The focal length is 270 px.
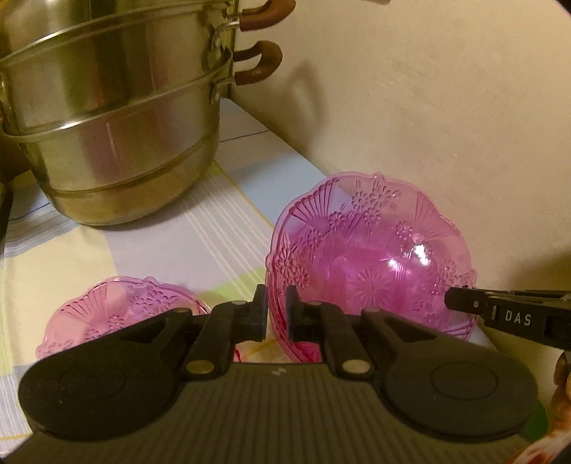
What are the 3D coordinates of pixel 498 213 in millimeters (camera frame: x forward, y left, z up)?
(190, -208, 14)

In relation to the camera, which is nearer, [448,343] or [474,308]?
[448,343]

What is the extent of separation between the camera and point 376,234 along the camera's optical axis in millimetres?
227

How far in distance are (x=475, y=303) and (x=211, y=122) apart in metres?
0.29

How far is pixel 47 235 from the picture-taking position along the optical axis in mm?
238

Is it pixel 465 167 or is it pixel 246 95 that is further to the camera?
pixel 246 95

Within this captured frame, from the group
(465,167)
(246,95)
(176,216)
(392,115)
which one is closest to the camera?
(465,167)

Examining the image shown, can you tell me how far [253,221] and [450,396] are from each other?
0.870ft

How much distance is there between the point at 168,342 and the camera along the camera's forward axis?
69mm

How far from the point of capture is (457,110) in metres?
0.19

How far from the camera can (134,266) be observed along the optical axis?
23.8cm

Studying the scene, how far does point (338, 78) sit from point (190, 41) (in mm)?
190

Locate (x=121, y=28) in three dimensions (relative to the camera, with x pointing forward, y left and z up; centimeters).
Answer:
(12.5, 11.2, 14.2)

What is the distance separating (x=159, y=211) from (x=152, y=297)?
125mm

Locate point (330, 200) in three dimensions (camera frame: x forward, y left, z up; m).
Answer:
(0.214, -0.042, 0.022)

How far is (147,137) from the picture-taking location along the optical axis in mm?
205

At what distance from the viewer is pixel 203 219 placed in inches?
11.31

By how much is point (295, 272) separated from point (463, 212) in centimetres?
18.2

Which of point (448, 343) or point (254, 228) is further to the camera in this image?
point (254, 228)

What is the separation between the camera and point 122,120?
178 millimetres

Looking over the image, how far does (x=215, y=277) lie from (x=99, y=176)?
0.477 ft

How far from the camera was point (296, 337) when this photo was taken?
101 mm

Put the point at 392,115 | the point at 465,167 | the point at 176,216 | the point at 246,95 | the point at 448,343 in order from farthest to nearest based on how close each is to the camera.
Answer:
the point at 246,95
the point at 176,216
the point at 392,115
the point at 465,167
the point at 448,343
